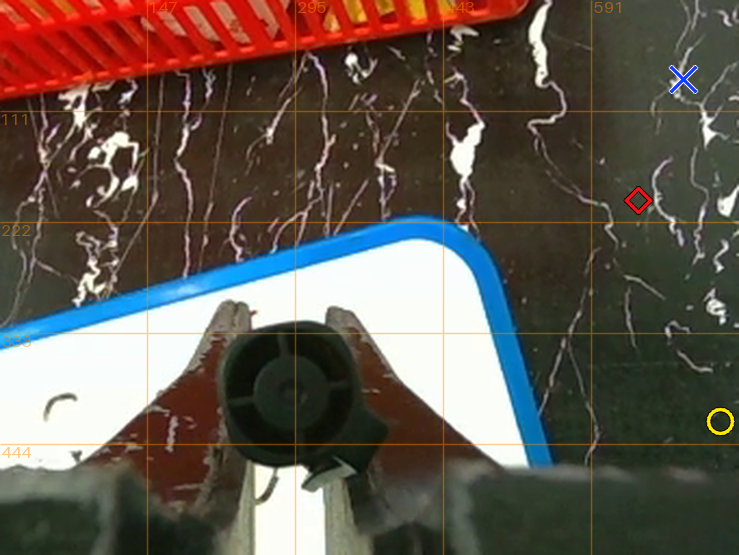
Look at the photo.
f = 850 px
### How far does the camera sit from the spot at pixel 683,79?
It's about 37.5 cm away.

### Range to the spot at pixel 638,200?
35.8 cm, roughly.

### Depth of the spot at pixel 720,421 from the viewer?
It's 31.6 cm away.

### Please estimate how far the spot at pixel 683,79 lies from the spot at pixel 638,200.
About 6.3 cm apart.

